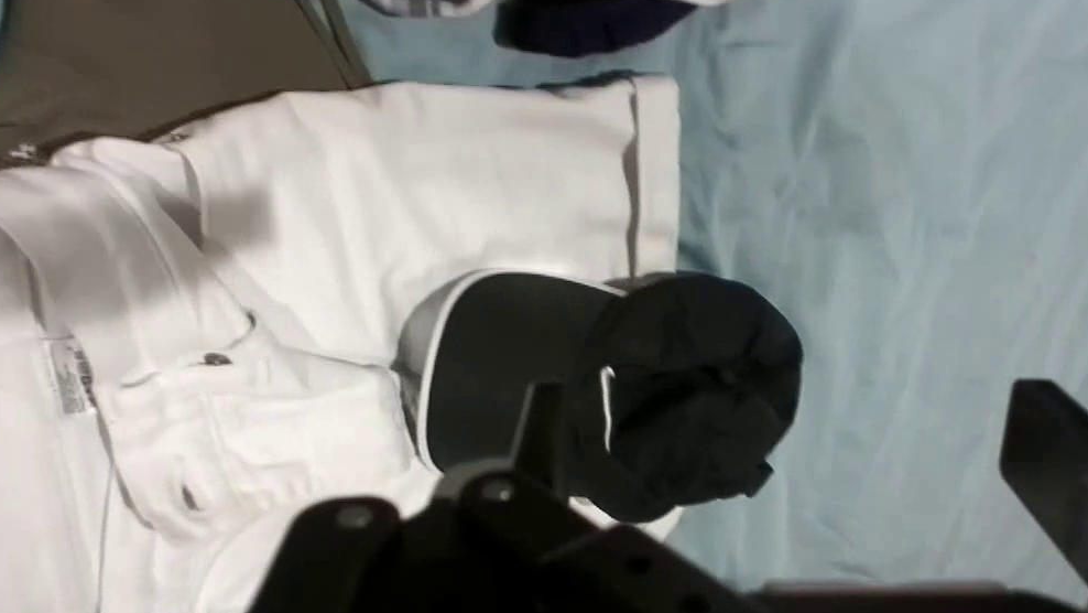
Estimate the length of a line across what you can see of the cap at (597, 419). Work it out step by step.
Physical size: about 12.4 cm
Opposite edges: (596, 506), (600, 284)
Apparent size = sqrt((600 - 596)^2 + (506 - 284)^2) = 222 px
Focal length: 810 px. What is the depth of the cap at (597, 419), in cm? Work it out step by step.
Depth = focal length * physical size / apparent size = 810 * 12.4 / 222 = 45.2 cm
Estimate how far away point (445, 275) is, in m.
0.41
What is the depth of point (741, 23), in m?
0.49
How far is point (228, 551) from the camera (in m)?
0.36
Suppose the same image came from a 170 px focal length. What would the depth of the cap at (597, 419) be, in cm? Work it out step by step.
Depth = focal length * physical size / apparent size = 170 * 12.4 / 222 = 9.5 cm
